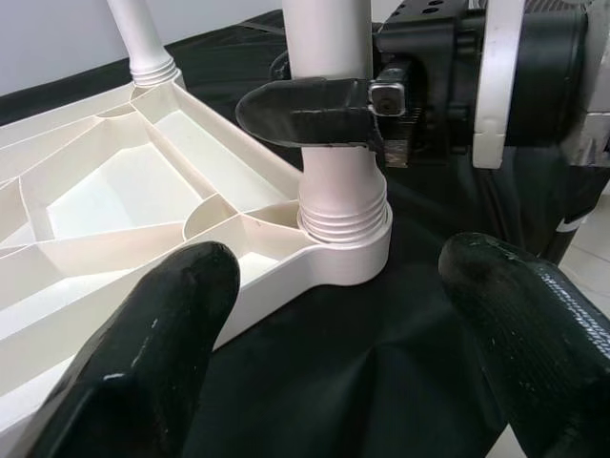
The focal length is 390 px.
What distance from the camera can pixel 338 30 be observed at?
5.48 inches

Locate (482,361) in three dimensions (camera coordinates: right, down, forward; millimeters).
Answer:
(36, 28, 81)

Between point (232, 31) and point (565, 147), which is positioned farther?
point (232, 31)

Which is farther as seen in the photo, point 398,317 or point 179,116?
point 179,116

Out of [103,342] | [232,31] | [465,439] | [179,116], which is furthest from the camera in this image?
[232,31]

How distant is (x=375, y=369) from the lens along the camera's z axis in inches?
7.63

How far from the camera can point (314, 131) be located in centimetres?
13.4

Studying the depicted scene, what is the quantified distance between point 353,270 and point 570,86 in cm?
13.6

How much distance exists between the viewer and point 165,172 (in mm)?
317

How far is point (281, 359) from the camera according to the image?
0.654 feet

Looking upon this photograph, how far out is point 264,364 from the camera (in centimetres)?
19.7

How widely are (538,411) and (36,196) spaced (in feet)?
1.121

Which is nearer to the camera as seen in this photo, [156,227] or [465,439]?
[465,439]

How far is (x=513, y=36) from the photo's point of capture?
11.2 cm

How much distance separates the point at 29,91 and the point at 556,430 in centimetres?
62.4

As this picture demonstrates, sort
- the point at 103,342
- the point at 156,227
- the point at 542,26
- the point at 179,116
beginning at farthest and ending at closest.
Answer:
1. the point at 179,116
2. the point at 156,227
3. the point at 542,26
4. the point at 103,342

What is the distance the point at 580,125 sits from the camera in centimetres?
11.5

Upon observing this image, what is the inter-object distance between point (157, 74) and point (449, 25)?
353mm

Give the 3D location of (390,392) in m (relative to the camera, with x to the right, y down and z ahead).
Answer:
(0.040, 0.080, 0.188)

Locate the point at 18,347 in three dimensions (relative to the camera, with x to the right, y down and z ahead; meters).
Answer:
(-0.132, 0.055, 0.176)

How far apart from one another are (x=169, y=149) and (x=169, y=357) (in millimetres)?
288

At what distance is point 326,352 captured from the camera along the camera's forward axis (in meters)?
0.201

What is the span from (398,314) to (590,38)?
150mm
